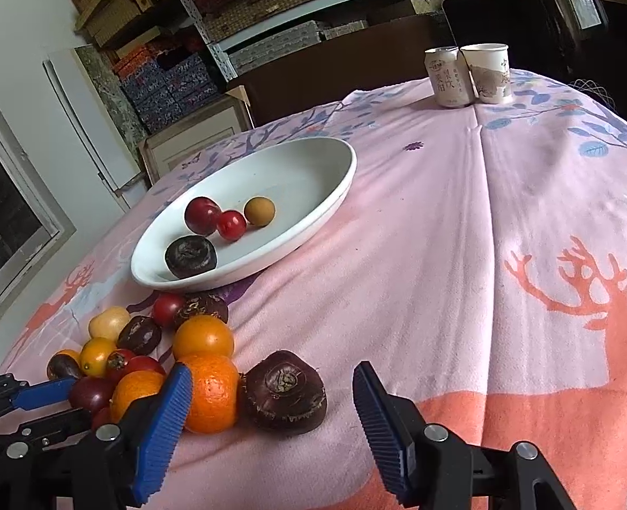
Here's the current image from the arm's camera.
What's the depth of point <268, 391> in this frame? Tell me briefly.
14.6 centimeters from the camera.

What is the distance between the camera and point <77, 411>? Answer in a sentence.
The camera is 15.4 centimeters from point <77, 411>.

What's the distance from my viewpoint to point <403, 80>? Tell me briefly.
Approximately 108.7 centimeters.

Tell me the distance from the camera to point <63, 236>. Answer in a sentence.
The camera is 117.9 centimeters from point <63, 236>.

Tell me how far into the scene point <217, 174> sits, measured from the camera. Answer in a sentence.
I'd say 43.3 centimeters.

At what distance from the camera does point <220, 39> appear? Answer in a sentence.
It's 114.5 centimeters away.

